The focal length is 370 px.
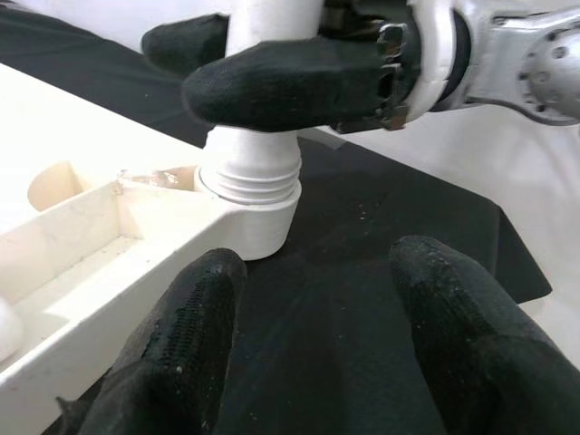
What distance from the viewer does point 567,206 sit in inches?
14.29

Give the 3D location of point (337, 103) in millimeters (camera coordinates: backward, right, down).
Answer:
(-125, 14, -38)

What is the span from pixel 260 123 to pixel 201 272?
0.054m

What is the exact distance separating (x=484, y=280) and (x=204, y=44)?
0.158 meters

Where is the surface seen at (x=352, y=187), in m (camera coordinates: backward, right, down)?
(-0.340, 0.053, -0.027)

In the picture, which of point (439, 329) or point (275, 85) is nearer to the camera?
point (439, 329)

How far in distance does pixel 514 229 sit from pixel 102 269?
360 millimetres

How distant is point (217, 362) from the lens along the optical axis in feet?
0.241

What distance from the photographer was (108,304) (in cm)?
12.5

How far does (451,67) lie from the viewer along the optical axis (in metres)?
0.183

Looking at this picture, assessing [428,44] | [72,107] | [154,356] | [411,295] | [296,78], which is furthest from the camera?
[72,107]

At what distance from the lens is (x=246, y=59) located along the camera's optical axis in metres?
0.110

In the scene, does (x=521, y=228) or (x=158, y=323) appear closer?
(x=158, y=323)

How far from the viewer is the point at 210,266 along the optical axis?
88 mm

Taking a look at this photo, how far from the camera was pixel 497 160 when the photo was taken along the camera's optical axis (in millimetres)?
375

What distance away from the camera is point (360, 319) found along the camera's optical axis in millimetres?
214

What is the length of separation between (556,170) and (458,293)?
364 mm

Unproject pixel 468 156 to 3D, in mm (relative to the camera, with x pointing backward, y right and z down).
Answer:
(-386, 182, -64)

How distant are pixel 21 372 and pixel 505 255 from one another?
345 mm

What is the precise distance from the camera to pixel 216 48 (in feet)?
0.568

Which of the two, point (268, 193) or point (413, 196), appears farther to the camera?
point (413, 196)

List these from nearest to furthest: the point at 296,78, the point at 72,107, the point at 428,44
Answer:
the point at 296,78
the point at 428,44
the point at 72,107
